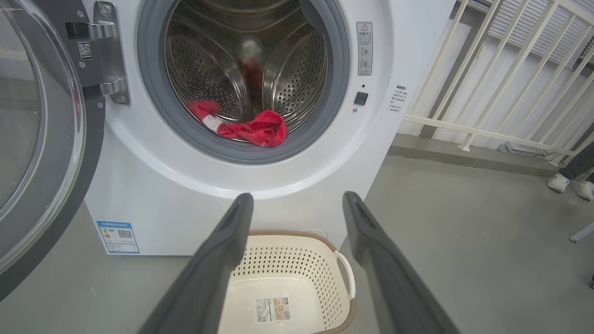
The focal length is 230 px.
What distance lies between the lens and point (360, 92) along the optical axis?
40.5 cm

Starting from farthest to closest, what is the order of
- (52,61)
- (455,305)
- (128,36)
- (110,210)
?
(455,305) > (110,210) > (128,36) > (52,61)

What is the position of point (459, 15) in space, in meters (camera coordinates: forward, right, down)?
(1.156, 0.867, -0.876)

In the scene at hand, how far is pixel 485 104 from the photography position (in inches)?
58.16

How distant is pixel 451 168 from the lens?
1645 millimetres

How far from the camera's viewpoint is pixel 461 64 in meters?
1.339

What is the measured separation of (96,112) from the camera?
11.66 inches

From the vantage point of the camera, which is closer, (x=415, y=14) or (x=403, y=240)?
(x=415, y=14)

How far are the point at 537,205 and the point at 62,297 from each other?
232.1 cm

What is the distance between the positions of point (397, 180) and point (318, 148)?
3.208 feet

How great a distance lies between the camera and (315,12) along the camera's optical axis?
34.9 centimetres

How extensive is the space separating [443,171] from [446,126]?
12.20 inches

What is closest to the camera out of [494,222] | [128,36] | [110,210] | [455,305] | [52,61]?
[52,61]

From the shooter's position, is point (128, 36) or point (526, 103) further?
point (526, 103)

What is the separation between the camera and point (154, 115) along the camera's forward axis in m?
0.379

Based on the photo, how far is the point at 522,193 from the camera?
5.124ft

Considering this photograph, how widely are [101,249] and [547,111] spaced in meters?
2.522

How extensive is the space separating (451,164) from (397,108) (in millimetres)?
1564

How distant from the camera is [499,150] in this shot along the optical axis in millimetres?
1703

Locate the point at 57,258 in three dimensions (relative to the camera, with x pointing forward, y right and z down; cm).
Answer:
(46.9, -52.1, 17.3)

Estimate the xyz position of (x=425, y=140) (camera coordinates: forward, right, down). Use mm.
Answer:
(1562, 891, -265)

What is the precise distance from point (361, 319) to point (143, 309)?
49.8 cm
